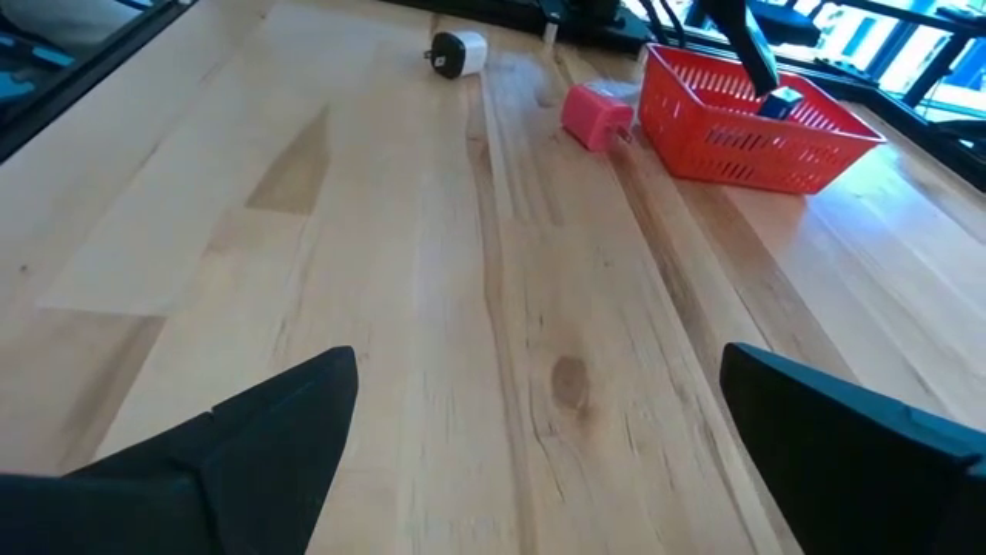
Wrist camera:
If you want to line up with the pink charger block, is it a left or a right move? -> Right
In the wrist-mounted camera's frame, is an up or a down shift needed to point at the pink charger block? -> Up
